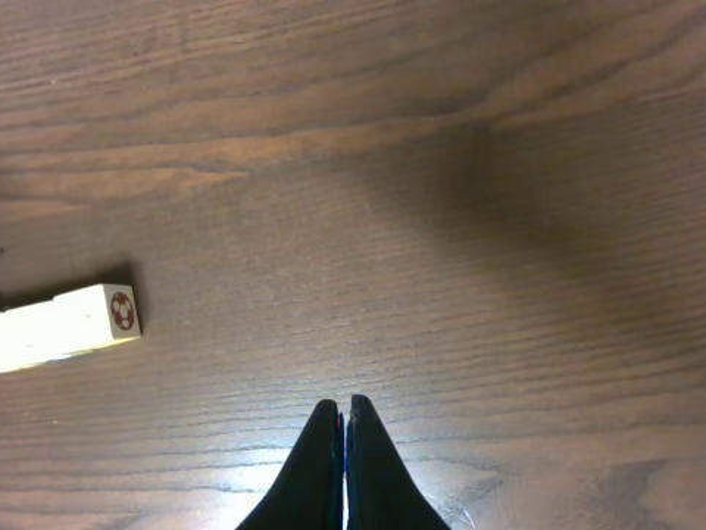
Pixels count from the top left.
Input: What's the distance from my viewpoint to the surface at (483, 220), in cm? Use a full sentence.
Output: The distance from the camera to the surface at (483, 220) is 26 cm.
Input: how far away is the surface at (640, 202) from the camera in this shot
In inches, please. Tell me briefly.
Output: The surface at (640, 202) is at a depth of 10 in.
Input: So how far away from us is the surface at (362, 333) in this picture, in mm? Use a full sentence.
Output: The z-distance from the camera to the surface at (362, 333) is 258 mm.
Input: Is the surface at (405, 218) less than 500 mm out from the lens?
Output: yes
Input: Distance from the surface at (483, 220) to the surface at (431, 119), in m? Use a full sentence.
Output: The segment joining the surface at (431, 119) and the surface at (483, 220) has a length of 0.06 m.
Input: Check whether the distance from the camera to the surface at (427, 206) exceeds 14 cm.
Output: yes
